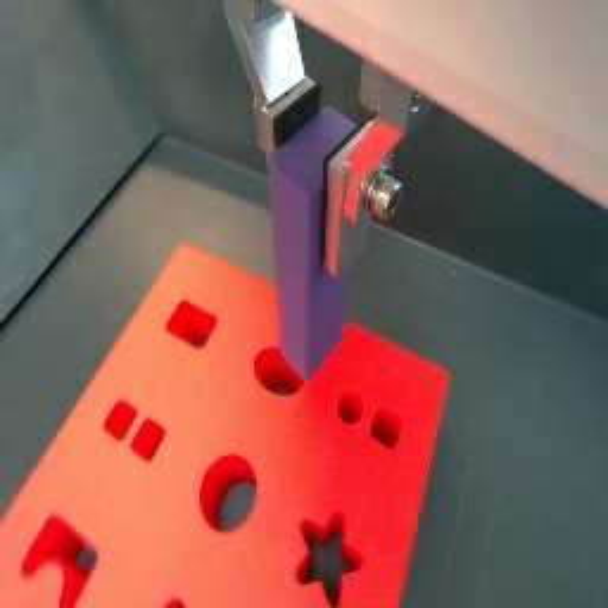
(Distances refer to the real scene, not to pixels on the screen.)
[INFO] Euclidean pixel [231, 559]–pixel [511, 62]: 21.9 centimetres
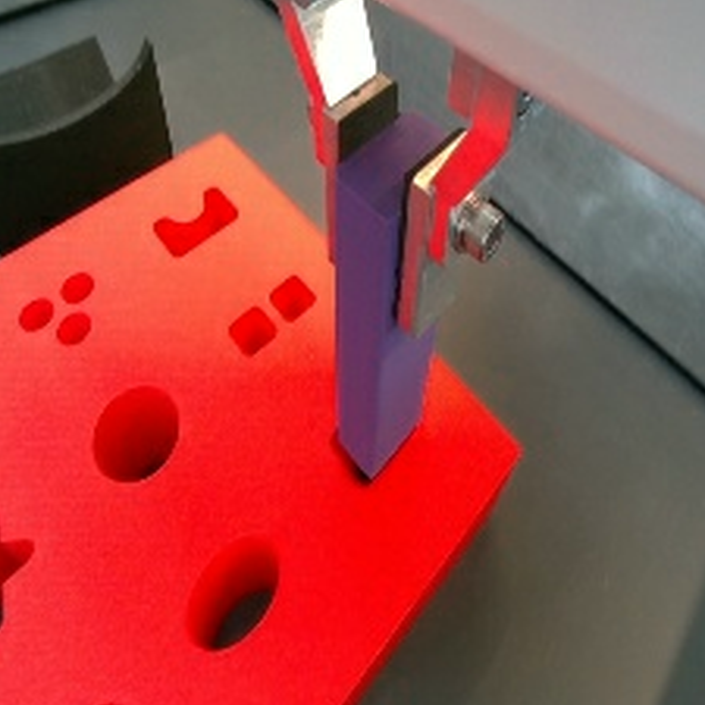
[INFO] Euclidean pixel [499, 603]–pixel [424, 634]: 4.0 centimetres
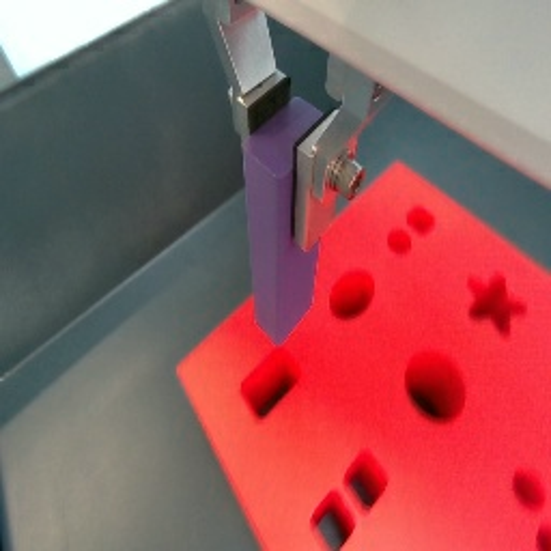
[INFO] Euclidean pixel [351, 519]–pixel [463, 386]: 9.1 centimetres
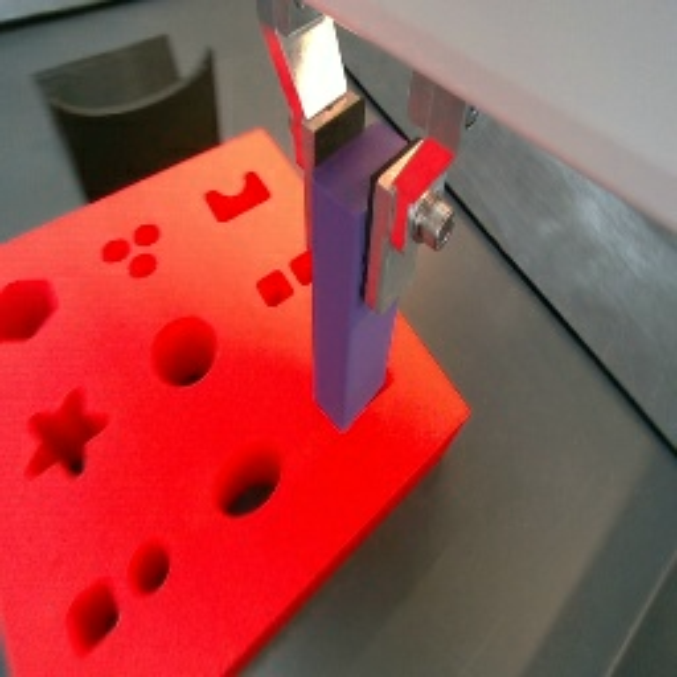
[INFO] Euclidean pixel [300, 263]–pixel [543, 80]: 22.4 centimetres
